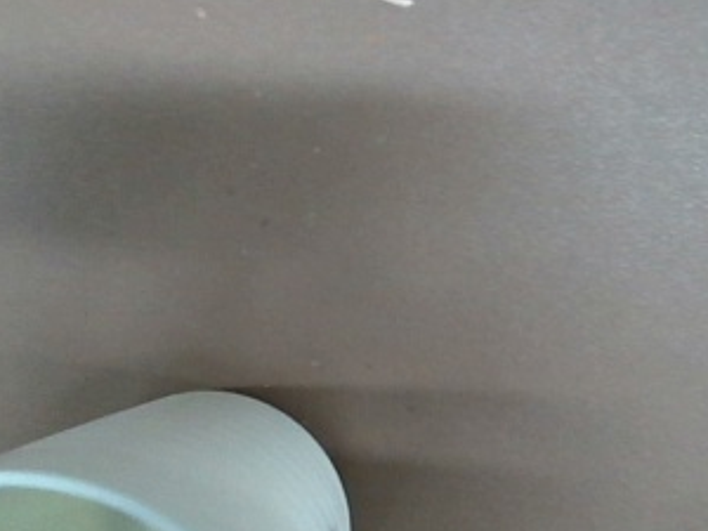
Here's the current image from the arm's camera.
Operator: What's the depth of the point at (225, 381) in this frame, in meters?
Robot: 0.192 m
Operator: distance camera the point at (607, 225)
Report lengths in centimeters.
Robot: 18.2 cm
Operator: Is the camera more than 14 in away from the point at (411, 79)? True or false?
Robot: False
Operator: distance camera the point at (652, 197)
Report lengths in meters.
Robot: 0.180 m
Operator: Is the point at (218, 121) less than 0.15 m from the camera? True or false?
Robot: False
